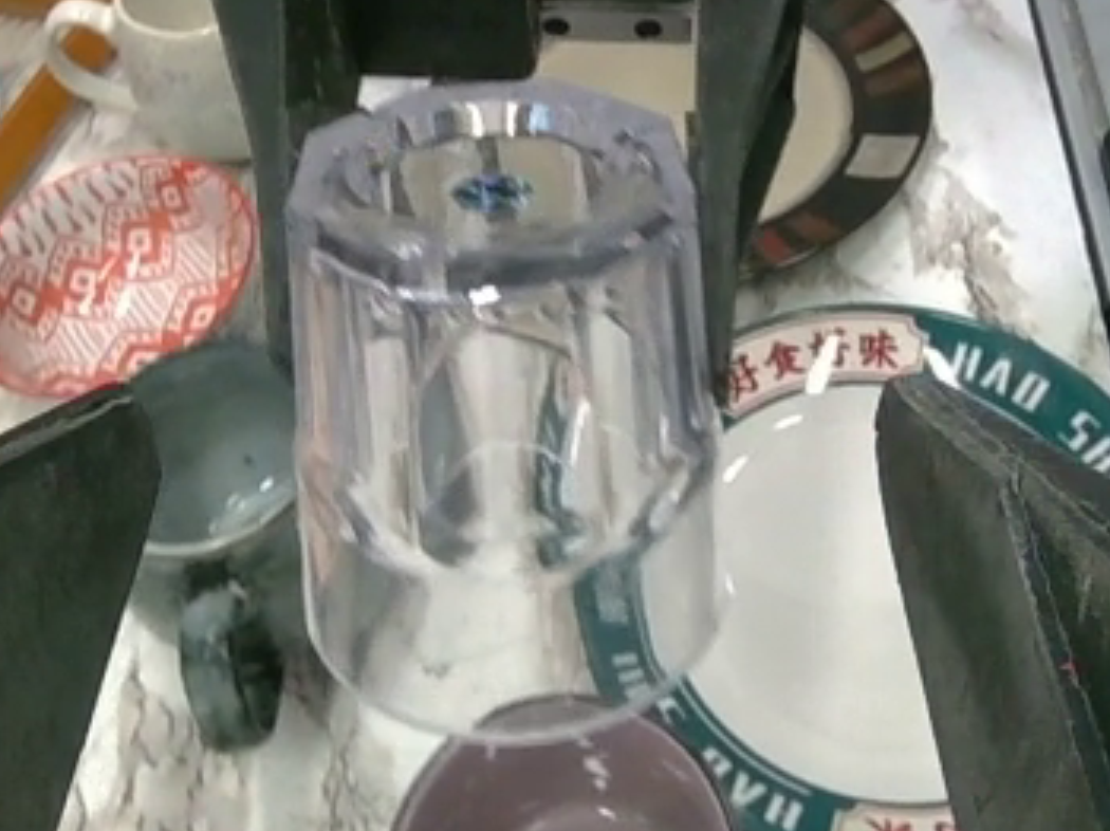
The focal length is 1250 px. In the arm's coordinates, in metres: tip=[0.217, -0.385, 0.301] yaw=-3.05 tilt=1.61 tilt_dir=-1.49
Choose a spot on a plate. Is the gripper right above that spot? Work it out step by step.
Plate: at (803, 705)
Spot straight below the gripper: (567, 599)
Offset right in the image ≈ 0.047 m
Offset up in the image ≈ 0.070 m (as if seen from straight overhead; perspective puts the point's pixel below the landing spot)
Image right, in the arm's axes = (cos(yaw), sin(yaw)) = (cos(-3.05), sin(-3.05)) = (-0.996, -0.091)
Image up, in the arm's axes = (-sin(yaw), cos(yaw)) = (0.091, -0.996)
Move = offset right × image right + offset up × image up = 0.047 × (-0.996, -0.091) + 0.070 × (0.091, -0.996) = (-0.040, -0.074) m
Goal = tip + move = (0.217, -0.385) + (-0.040, -0.074) = (0.177, -0.459) m
Length of the move = √((-0.040)² + (-0.074)²) = 0.084 m
Lined up (within 0.02 m)? 0.084 ≥ 0.02, so no
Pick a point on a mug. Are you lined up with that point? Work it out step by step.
Mug: at (176, 87)
Spot straight below the gripper: (567, 599)
Offset right in the image ≈ -0.189 m
Offset up in the image ≈ 0.333 m
Image right, in the arm's axes = (cos(yaw), sin(yaw)) = (cos(-3.05), sin(-3.05)) = (-0.996, -0.091)
Image up, in the arm's axes = (-sin(yaw), cos(yaw)) = (0.091, -0.996)
Move = offset right × image right + offset up × image up = -0.189 × (-0.996, -0.091) + 0.333 × (0.091, -0.996) = (0.219, -0.314) m
Goal = tip + move = (0.217, -0.385) + (0.219, -0.314) = (0.436, -0.699) m
Length of the move = √(0.219² + (-0.314)²) = 0.383 m
Lined up (within 0.02 m)? 0.383 ≥ 0.02, so no
